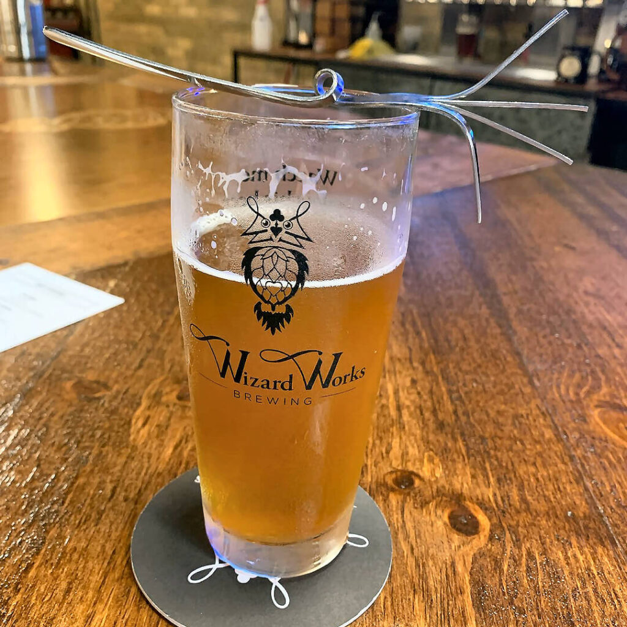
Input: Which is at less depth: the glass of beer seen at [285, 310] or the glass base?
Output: The glass of beer
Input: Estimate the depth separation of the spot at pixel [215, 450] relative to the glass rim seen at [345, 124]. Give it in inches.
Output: Around 2.0 inches
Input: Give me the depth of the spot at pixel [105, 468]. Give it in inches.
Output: Around 16.2 inches
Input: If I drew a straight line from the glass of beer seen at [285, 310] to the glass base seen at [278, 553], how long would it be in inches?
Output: Around 4.1 inches
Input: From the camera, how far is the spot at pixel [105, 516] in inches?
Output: Around 15.2 inches
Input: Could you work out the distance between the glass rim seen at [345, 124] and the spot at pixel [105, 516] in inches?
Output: Around 7.3 inches
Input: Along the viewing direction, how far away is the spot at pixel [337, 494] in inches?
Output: Around 14.5 inches
